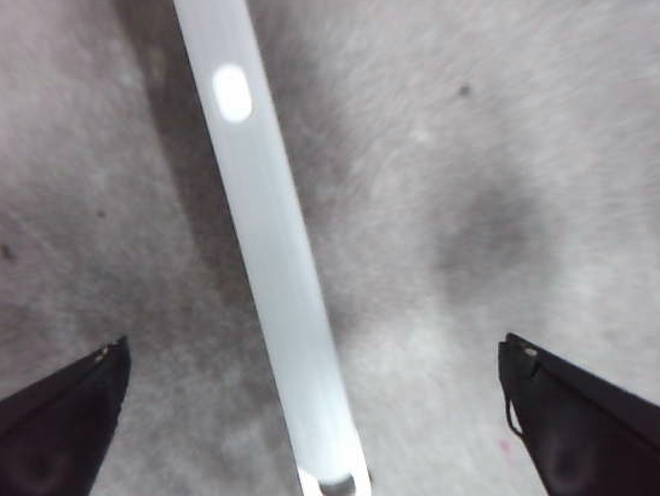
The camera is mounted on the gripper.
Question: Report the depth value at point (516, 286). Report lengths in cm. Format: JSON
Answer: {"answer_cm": 17.8}

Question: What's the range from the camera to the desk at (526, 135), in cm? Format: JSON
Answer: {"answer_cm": 18.2}

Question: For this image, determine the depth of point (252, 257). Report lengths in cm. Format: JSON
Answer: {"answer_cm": 15.9}

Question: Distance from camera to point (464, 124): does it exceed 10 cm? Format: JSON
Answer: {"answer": true}

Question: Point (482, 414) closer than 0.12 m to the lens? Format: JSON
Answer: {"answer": false}

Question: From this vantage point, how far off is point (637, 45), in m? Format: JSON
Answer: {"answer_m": 0.188}

